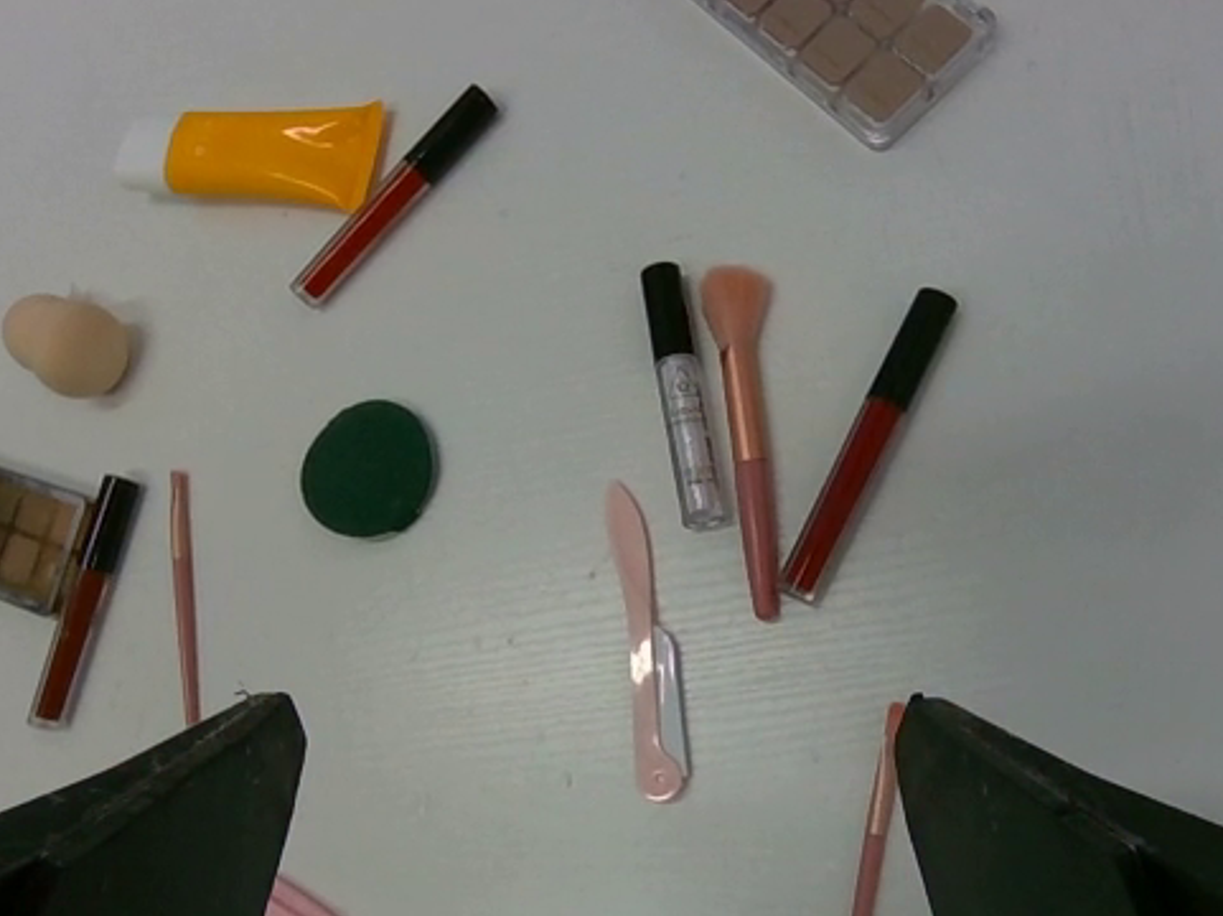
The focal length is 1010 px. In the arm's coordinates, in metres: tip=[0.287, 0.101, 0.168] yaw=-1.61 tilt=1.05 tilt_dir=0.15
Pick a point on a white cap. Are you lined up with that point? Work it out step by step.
White cap: at (138, 166)
Going straight down, the gripper lands at: (775, 731)
Offset right in the image: about -0.247 m
Offset up in the image: about 0.230 m
Image right, in the arm's axes = (cos(yaw), sin(yaw)) = (cos(-1.61), sin(-1.61)) = (-0.039, -0.999)
Image up, in the arm's axes = (-sin(yaw), cos(yaw)) = (0.999, -0.039)
Move = offset right * image right + offset up * image up = -0.247 * (-0.039, -0.999) + 0.230 * (0.999, -0.039) = (0.239, 0.238) m
Goal = tip + move = (0.287, 0.101) + (0.239, 0.238) = (0.526, 0.339) m
Length of the move = sqrt(0.239^2 + 0.238^2) = 0.337 m
Lined up (within 0.02 m)? 0.337 >= 0.02, so no
